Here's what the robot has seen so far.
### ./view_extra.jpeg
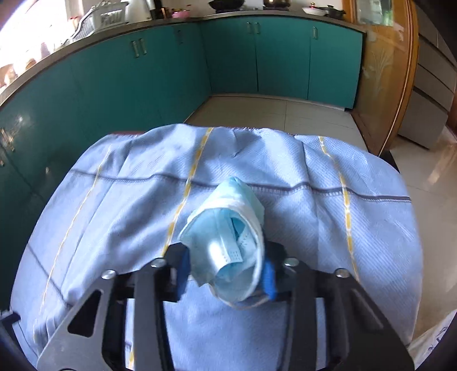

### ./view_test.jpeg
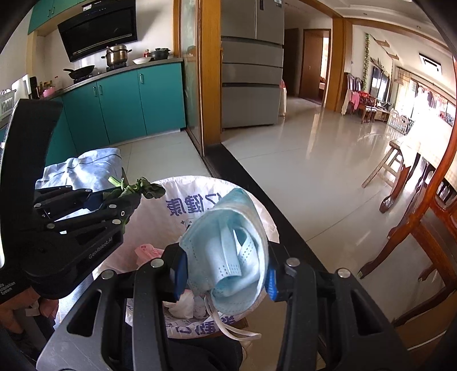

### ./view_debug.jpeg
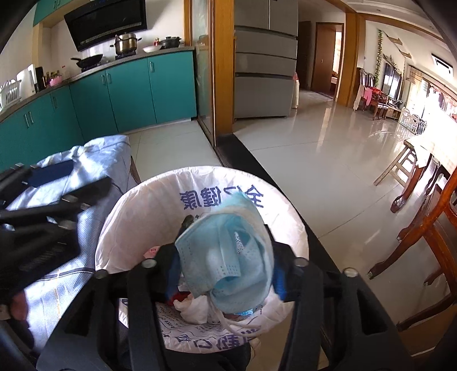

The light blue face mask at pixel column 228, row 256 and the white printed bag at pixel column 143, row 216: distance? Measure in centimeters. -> 23
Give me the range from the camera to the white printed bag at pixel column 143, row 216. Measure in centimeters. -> 27
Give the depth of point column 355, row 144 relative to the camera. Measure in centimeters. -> 152
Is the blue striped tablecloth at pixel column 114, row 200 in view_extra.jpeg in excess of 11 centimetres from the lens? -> yes
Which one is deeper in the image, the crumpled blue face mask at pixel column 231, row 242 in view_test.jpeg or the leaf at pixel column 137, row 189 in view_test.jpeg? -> leaf
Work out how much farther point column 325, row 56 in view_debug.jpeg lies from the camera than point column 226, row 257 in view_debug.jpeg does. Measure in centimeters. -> 301
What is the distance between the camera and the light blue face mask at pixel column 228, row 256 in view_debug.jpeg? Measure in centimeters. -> 9
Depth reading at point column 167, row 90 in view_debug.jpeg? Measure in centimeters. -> 144
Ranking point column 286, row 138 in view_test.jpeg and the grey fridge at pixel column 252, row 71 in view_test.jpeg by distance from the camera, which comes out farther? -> point column 286, row 138 in view_test.jpeg
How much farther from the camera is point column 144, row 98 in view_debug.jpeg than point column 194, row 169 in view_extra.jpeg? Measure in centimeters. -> 123
